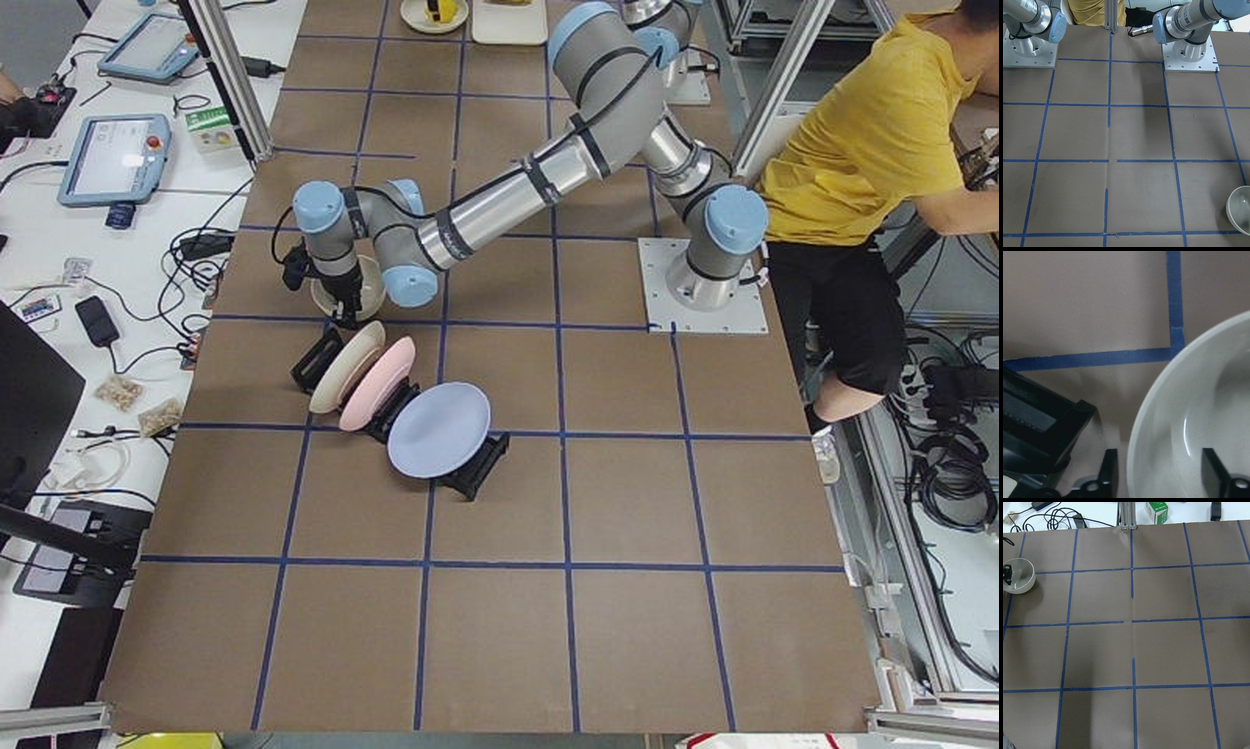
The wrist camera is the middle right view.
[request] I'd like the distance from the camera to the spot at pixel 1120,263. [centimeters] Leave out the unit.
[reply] 16.7
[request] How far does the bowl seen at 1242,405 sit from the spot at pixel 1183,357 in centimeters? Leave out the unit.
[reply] 6.8
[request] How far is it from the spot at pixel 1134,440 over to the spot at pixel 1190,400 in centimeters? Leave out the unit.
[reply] 6.0
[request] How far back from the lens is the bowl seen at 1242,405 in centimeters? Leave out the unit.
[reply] 17.4
